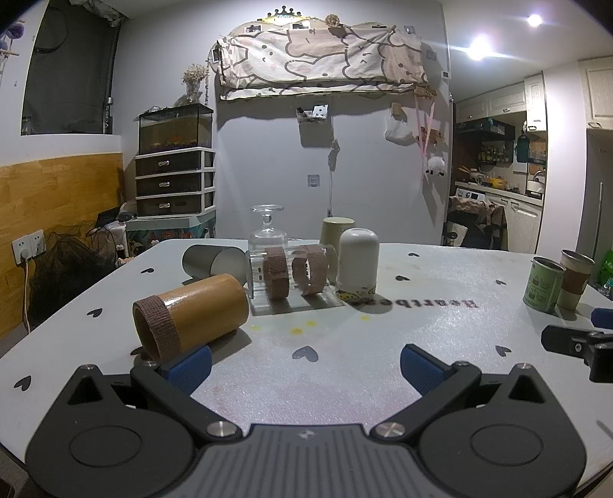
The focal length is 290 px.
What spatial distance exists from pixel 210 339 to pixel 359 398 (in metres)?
0.17

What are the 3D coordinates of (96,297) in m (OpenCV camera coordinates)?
(-0.371, 0.033, 0.407)

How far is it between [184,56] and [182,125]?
477mm

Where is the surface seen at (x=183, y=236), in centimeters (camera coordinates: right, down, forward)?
(-48.5, -16.9, 106.0)

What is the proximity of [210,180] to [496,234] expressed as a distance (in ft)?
5.07

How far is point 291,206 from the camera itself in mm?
1311

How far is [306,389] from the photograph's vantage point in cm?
25.7

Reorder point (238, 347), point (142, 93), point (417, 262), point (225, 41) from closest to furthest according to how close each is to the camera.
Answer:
point (238, 347), point (417, 262), point (225, 41), point (142, 93)

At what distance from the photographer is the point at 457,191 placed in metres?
2.92

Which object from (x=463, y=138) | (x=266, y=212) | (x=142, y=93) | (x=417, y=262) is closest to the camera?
(x=266, y=212)

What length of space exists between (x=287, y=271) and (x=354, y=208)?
0.99 m

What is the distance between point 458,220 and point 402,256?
0.97m

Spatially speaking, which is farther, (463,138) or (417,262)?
(463,138)

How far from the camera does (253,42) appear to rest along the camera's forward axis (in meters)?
0.98

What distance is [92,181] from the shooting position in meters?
1.00

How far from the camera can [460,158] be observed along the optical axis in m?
3.01

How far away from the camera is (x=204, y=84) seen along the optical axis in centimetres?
107.4

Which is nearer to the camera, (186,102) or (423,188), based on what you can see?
(186,102)

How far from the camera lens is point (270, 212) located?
0.48 meters

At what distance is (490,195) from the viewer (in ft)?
7.53

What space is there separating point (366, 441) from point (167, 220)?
3.840ft

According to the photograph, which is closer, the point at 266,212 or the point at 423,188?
the point at 266,212

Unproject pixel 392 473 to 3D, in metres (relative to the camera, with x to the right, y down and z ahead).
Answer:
(0.017, 0.039, 0.045)
